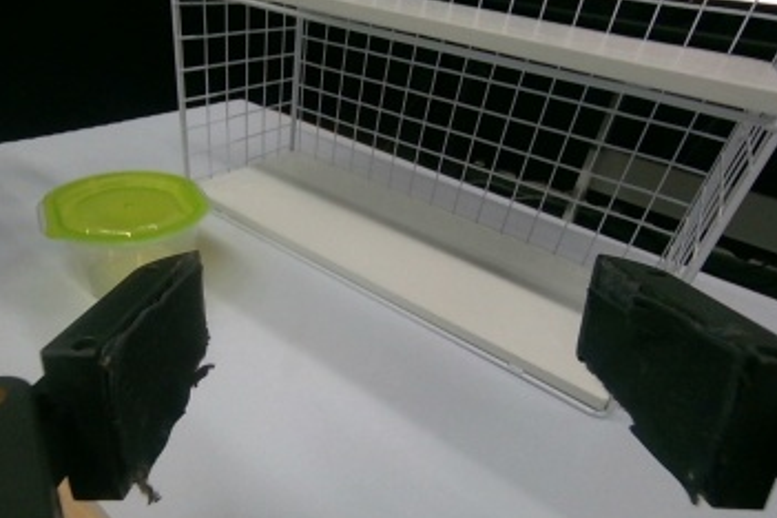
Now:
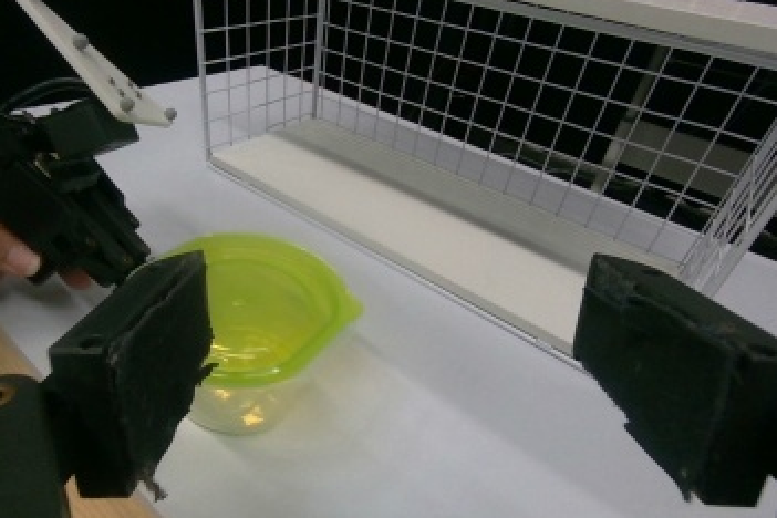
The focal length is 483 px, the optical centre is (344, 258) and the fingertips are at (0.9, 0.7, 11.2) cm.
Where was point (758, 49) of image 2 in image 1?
[698, 96]
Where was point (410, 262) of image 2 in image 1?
[387, 291]
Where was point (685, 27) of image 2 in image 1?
[632, 75]
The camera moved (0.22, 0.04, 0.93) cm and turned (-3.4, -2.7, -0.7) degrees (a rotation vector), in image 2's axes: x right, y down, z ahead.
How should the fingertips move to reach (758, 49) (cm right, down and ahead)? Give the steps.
Match in image 1: (698, 96)
Lens distortion: small, but the parallax is too slight for a reliable depth
Depth ~ 19.8 cm
Right of the camera = (x - centre x) * depth / focal length = (758 - 344) * 19.8 / 483 = 17.0 cm
Down from the camera = (y - centre y) * depth / focal length = (49 - 258) * 19.8 / 483 = -8.6 cm
Offset = (right, down, depth) - fingertips = (17.0, -8.6, 19.8) - (0.9, 0.7, 11.2) = (16.1, -9.3, 8.6) cm
Between the fingers? no
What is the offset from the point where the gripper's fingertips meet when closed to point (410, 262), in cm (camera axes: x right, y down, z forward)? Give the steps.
Match in image 1: (387, 291)
Lens distortion: small
Without the rotation = (387, 291) rotated by (3.4, 2.7, 0.7) degrees = (410, 263)
Parallax in y = 263 - 262 = 1 px, too small to triangulate
Depth ~ 35.8 cm
Right of the camera = (x - centre x) * depth / focal length = (410 - 344) * 35.8 / 483 = 4.9 cm
Down from the camera = (y - centre y) * depth / focal length = (262 - 258) * 35.8 / 483 = 0.3 cm
Offset = (right, down, depth) - fingertips = (4.9, 0.3, 35.8) - (0.9, 0.7, 11.2) = (4.0, -0.4, 24.6) cm
Between the fingers? no
